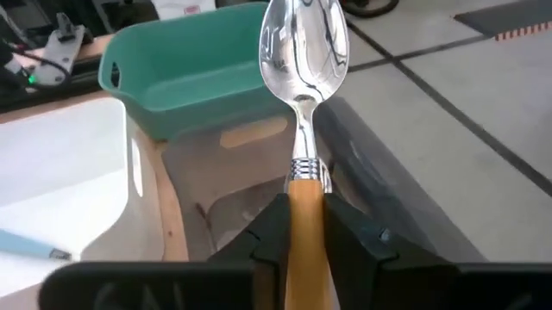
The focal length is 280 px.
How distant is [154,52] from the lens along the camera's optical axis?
353 mm

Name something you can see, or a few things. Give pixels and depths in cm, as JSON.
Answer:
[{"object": "spoon", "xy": [304, 95], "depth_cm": 12.0}, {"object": "teal tray", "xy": [186, 73], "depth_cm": 38.1}, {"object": "white tray", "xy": [78, 172], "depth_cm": 26.4}]

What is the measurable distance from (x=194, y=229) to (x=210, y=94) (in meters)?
0.205

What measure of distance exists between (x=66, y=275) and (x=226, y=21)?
37.2 centimetres

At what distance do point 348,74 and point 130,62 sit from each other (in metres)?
1.661

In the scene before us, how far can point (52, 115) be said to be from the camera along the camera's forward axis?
0.725 ft

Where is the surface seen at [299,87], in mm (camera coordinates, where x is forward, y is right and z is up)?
(120, 9, 30)

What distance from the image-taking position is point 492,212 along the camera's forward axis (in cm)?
112.6

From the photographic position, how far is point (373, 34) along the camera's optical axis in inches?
83.55

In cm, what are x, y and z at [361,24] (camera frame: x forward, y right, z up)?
(224.2, 67.7, 106.5)

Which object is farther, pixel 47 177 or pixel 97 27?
pixel 97 27

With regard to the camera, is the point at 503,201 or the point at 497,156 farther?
the point at 497,156

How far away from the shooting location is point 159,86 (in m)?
0.373

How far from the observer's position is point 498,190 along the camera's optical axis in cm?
118.7

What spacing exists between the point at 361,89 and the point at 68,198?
1661mm

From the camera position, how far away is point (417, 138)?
1412 millimetres

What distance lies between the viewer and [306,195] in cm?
9.7

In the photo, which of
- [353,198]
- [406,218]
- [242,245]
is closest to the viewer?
[242,245]
